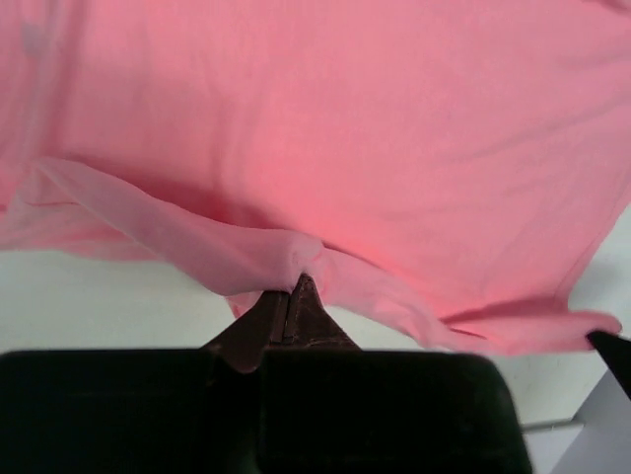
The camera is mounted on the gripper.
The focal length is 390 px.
- farther from camera: pixel [589, 335] than pixel [47, 149]?
- Yes.
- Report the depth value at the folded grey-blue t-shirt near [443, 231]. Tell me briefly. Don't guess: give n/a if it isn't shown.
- n/a
- Along the viewing direction, how far away is pixel [483, 303]? Tell me briefly.
- 0.440 m from the camera.
